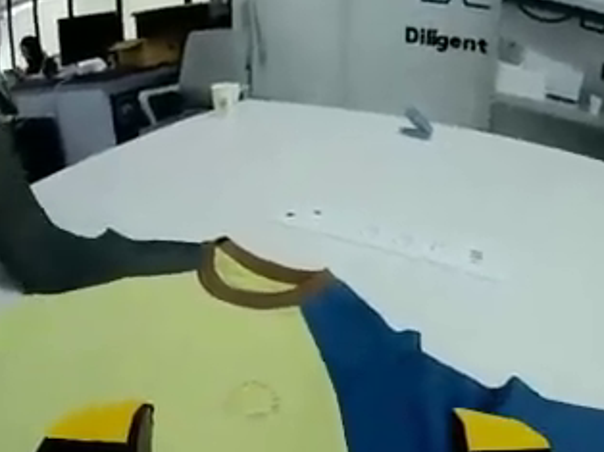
- Could you check which is nearer to the camera, pixel (95, 308) or pixel (545, 106)?
Options: pixel (545, 106) | pixel (95, 308)
- pixel (95, 308)
- Which has the larger depth value, the white table at (572, 247) or the brown collar at (252, 276)?
Options: the brown collar | the white table
- the white table
- Verify: pixel (479, 77) has smaller depth from the camera than the dark grey sleeve at (22, 227).
Options: No | Yes
- No
- How much farther from the viewer is pixel (170, 145) than pixel (364, 435)?
Options: 131.3 centimeters | 84.3 centimeters | 54.1 centimeters
- 54.1 centimeters
- Estimate the distance that separates the white table at (572, 247) and the dark grey sleeve at (22, 227).
Options: 66.4 centimeters | 121.3 centimeters | 36.4 centimeters
- 66.4 centimeters
- So how far away from us is pixel (249, 341) in this picture?
Options: 15.7 centimeters | 31.4 centimeters | 7.9 centimeters | 62.6 centimeters
- 31.4 centimeters
- Find the depth of pixel (129, 12).
Options: 165.6 centimeters | 361.7 centimeters
- 361.7 centimeters
- Between the brown collar at (252, 276) and pixel (95, 308), what's the distance?
Options: 15.4 centimeters | 3.6 centimeters | 7.4 centimeters
- 15.4 centimeters
